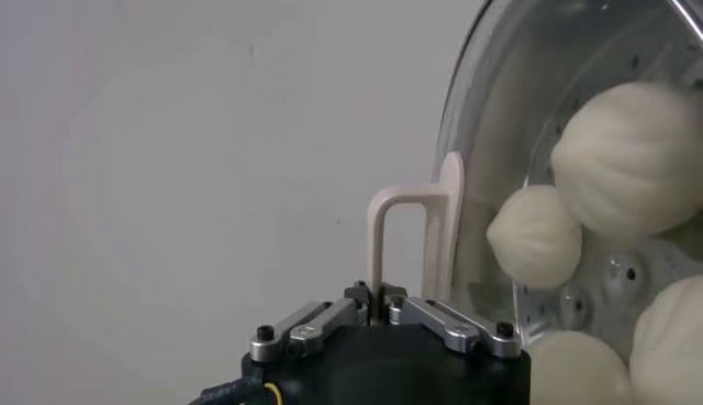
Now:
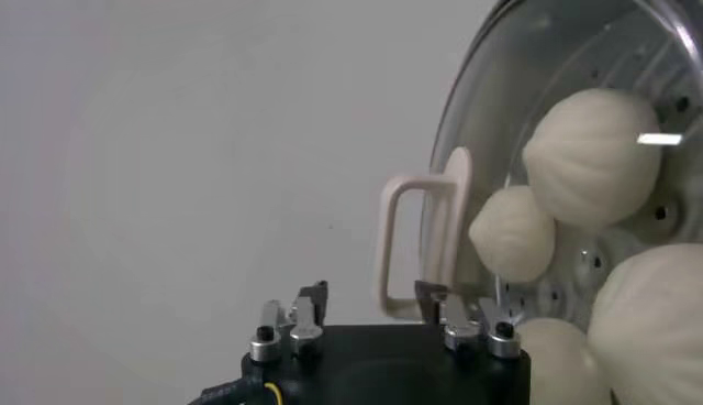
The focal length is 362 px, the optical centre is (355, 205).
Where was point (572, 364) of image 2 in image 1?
[602, 387]
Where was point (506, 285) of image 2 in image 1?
[524, 290]
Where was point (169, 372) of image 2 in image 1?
[174, 364]
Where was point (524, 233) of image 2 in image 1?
[547, 238]
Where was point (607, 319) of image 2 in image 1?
[657, 353]
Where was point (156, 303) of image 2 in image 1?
[159, 295]
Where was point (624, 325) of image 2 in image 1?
[679, 363]
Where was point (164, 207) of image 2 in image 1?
[166, 198]
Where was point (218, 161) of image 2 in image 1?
[221, 151]
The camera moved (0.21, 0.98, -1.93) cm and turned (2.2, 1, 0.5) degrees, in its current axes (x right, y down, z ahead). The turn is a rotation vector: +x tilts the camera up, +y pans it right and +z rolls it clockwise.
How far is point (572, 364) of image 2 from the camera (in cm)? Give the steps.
Same point in image 1: (602, 387)
Lens distortion: small
Corrected for the turn = (602, 387) rotated by (-2.2, -1, -0.5) degrees = (599, 400)
Shift in y = 400 - 364 = 36 px
Pixels from centre = 400 - 205 = 195 px
Depth = (focal length · move down - pixels from centre · move ahead) / shift = (362 · 0.98 - 195 · (-1.93)) / 36 = (354.76 - (-376.35)) / 36 = 731.11 / 36 = 20.3 cm
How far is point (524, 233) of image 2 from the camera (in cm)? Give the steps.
Same point in image 1: (547, 238)
Lens distortion: small
Corrected for the turn = (547, 238) rotated by (-2.2, -1, -0.5) degrees = (540, 250)
Shift in y = 250 - 233 = 17 px
Pixels from centre = 250 - 205 = 45 px
Depth = (focal length · move down - pixels from centre · move ahead) / shift = (362 · 0.98 - 45 · (-1.93)) / 17 = (354.76 - (-86.85)) / 17 = 441.61 / 17 = 26.0 cm
